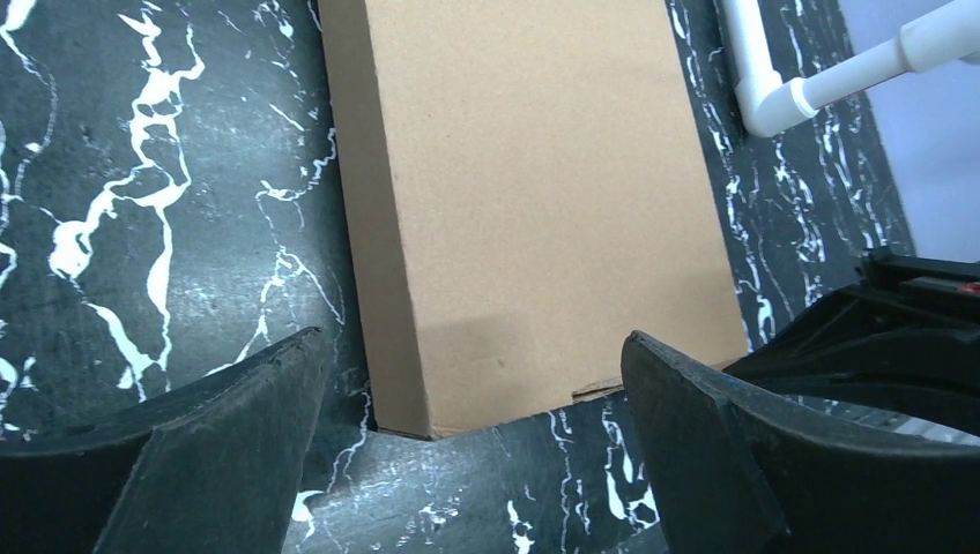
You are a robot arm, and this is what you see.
Operator: The cardboard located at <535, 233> is on the left or the right of the end effector? Tell me briefly.
Robot: Easy: right.
Operator: Moving forward 1 inch along where it's aimed, does the hand stay short of the cardboard?
Robot: yes
Operator: How far apart sideways are the gripper tips and the white pipe located at <937, 39>, and in what direction? Tell me briefly.
Robot: Roughly 11.3 inches to the right.
